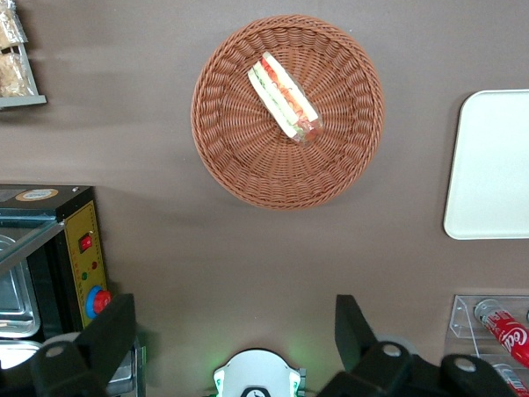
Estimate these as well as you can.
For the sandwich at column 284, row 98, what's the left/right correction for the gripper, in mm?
42 millimetres right
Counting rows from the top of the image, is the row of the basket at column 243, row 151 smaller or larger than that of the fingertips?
smaller
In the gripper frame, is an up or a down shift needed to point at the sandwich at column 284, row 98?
up
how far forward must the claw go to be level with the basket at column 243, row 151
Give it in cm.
43.0 centimetres
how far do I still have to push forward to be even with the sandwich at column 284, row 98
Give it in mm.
324 millimetres
